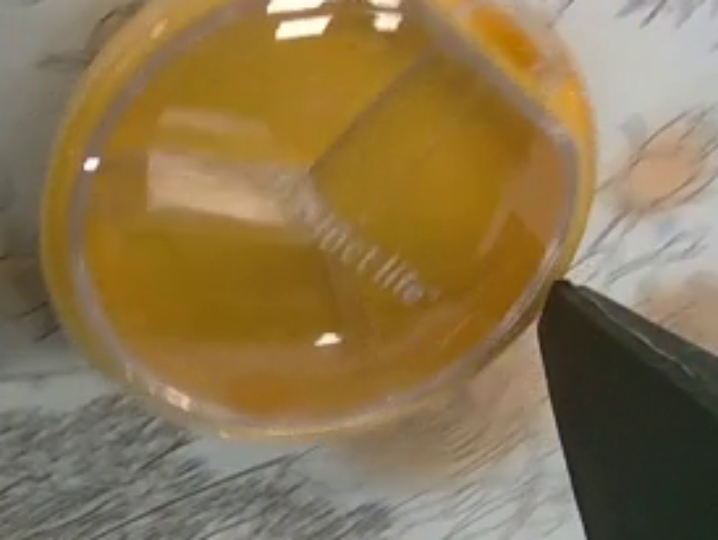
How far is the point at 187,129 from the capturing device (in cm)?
12.7

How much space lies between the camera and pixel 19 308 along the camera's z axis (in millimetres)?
151

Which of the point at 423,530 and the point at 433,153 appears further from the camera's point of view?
the point at 423,530

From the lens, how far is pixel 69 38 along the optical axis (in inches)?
5.14

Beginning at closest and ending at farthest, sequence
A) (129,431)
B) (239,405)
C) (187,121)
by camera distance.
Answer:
(187,121)
(239,405)
(129,431)

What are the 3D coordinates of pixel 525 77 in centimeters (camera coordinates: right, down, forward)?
(2.1, -2.5, 13.3)

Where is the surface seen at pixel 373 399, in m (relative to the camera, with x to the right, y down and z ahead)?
(0.002, 0.019, 0.153)

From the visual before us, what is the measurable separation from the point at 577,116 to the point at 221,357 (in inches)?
2.30

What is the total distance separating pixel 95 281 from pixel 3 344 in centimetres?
3.2

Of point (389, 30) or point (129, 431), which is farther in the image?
point (129, 431)

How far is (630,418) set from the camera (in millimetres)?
121

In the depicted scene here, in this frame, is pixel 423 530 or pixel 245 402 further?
pixel 423 530

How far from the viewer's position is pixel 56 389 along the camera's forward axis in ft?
0.528

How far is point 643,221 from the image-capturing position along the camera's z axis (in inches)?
6.90

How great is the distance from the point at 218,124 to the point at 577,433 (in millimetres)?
62

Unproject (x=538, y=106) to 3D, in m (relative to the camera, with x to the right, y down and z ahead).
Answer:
(0.023, -0.021, 0.135)

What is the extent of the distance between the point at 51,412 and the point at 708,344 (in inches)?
4.64

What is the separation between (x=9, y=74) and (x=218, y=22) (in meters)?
0.032

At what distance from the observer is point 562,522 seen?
21.3cm

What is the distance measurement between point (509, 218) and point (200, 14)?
52 millimetres

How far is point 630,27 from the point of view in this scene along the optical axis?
154 mm

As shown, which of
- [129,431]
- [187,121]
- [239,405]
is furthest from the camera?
[129,431]

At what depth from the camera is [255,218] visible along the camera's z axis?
0.446 ft
